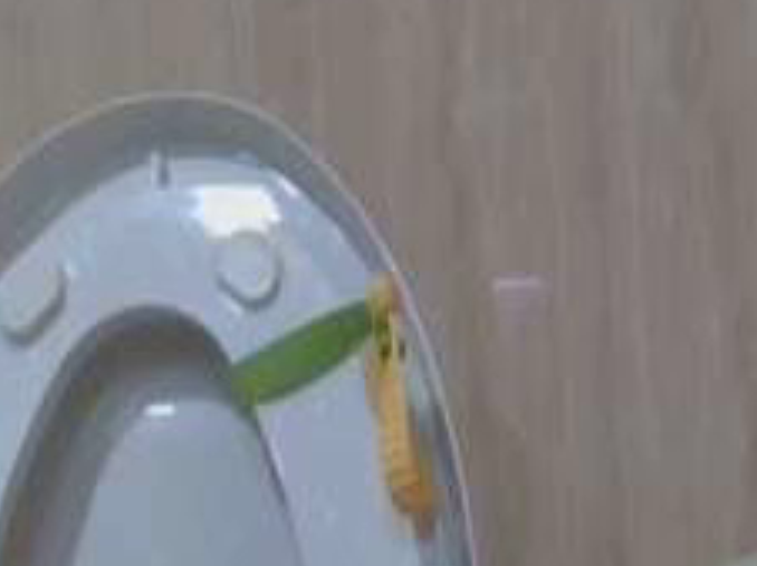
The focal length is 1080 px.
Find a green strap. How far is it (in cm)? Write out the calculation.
Pixel: (309, 349)
Endpoints: (237, 394), (371, 316)
Span in pixels = √((371 - 237)² + (394 - 316)²) = 155 px
Physical span ≈ 8.2 cm
Distance = focal length × physical span / span in pixels = 1080 × 8.2 / 155 = 57.1 cm
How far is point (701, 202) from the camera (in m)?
0.887
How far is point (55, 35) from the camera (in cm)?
91.5
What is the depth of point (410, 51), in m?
0.901
